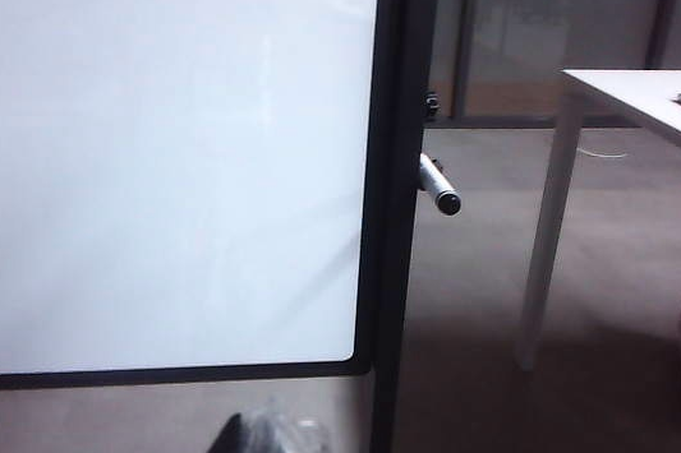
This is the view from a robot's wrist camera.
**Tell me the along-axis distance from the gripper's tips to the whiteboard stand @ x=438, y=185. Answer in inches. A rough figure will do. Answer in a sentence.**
The fingertips would come level with the whiteboard stand @ x=438, y=185 after a forward move of 11 inches.

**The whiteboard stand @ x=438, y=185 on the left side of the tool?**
Nope

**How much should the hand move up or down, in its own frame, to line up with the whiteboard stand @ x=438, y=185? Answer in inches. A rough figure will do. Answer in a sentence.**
The up/down offset of the whiteboard stand @ x=438, y=185 from the tool axis, in the end effector's frame, is 5 inches down.

